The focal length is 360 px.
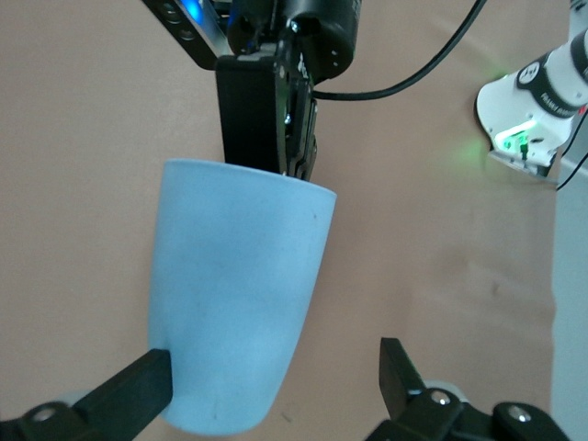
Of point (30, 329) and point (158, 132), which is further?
point (158, 132)

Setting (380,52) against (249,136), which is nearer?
(249,136)

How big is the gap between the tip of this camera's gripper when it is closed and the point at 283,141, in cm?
10.2

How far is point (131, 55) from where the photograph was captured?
0.52 metres

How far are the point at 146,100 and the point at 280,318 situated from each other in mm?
481

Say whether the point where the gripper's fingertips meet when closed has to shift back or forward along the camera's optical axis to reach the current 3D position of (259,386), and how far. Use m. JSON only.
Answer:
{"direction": "back", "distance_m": 0.023}

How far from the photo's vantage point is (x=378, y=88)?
2.170ft

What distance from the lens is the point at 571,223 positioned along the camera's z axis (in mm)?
791

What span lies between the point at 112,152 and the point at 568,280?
0.90 metres

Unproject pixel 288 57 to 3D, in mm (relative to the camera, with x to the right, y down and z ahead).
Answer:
(-4, -75, 160)

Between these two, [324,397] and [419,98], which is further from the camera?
[419,98]

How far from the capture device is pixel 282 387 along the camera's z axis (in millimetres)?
503

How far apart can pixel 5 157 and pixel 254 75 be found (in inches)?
18.02

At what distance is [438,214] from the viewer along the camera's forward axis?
663mm

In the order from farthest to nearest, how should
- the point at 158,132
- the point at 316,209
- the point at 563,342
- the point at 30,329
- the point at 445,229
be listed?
the point at 563,342 > the point at 445,229 > the point at 158,132 > the point at 30,329 > the point at 316,209

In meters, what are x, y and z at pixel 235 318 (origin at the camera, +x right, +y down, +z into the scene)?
(-0.023, 0.035, 0.131)

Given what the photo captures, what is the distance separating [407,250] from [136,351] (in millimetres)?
449

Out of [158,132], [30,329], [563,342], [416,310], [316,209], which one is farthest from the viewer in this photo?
[563,342]

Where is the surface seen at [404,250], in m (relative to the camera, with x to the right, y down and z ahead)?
(0.188, 0.045, 0.621)

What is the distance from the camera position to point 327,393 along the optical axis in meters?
0.53

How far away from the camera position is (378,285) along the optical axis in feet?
1.94

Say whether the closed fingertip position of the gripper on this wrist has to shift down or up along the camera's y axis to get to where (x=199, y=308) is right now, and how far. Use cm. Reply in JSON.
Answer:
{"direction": "up", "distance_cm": 3.1}

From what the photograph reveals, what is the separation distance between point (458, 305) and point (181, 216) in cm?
62.7

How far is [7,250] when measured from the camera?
423 mm

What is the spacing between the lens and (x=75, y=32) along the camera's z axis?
0.50 metres

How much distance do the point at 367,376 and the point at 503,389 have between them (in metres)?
0.28

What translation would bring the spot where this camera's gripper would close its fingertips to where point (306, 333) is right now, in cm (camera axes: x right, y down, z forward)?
(2.5, 10.1, 36.7)
